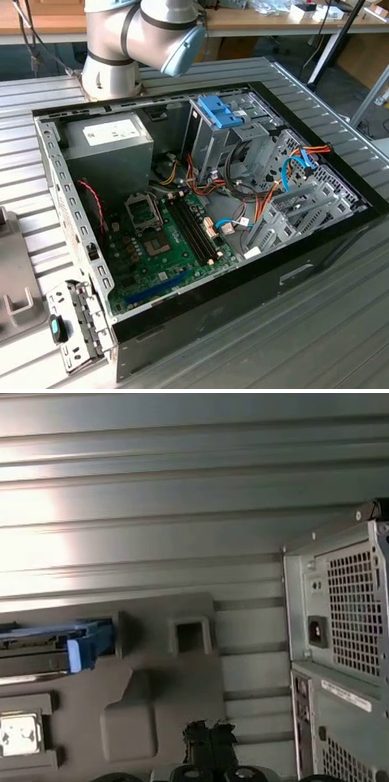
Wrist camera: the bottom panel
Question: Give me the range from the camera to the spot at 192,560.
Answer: The spot at 192,560 sits about 37.2 cm away.

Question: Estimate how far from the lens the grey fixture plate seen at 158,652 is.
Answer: Depth: 36.1 cm.

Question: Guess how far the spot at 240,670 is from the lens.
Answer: Close to 37.1 cm.

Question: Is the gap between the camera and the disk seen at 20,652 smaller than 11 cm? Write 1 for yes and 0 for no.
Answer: 0

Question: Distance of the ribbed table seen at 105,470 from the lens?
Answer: The ribbed table seen at 105,470 sits about 37.0 cm away.

